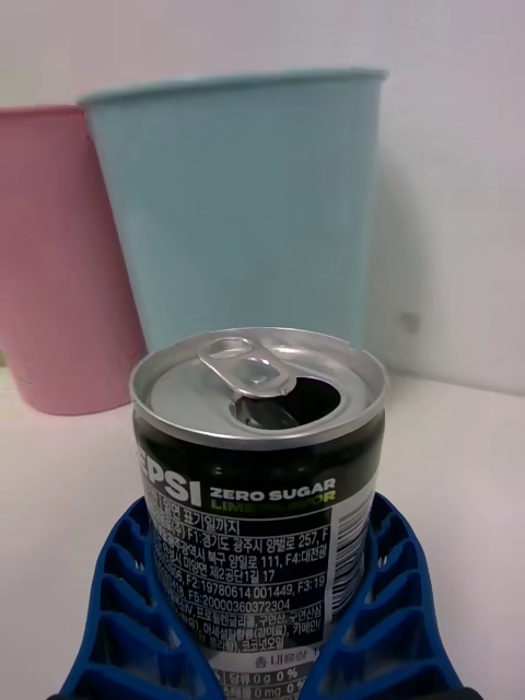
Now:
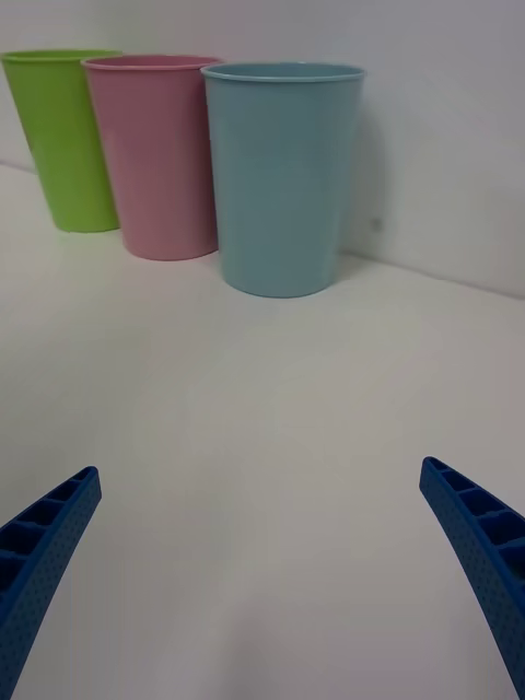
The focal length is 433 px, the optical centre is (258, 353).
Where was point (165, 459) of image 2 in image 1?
out of view
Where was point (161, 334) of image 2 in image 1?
[29, 621]
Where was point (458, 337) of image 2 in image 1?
out of view
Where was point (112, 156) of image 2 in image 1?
out of view
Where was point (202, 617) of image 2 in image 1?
out of view
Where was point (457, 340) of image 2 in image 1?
out of view
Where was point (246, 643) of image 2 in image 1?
out of view
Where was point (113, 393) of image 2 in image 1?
out of view
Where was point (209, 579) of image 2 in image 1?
out of view
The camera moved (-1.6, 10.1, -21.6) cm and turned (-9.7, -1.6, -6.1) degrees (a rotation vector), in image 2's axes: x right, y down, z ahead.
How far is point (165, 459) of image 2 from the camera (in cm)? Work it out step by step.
Match in image 1: out of view, so can't triangulate
Depth ~ 31.8 cm
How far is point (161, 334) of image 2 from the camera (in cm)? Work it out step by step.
Match in image 1: (29, 621)
Lens distortion: too large to triangulate
Depth ~ 44.2 cm
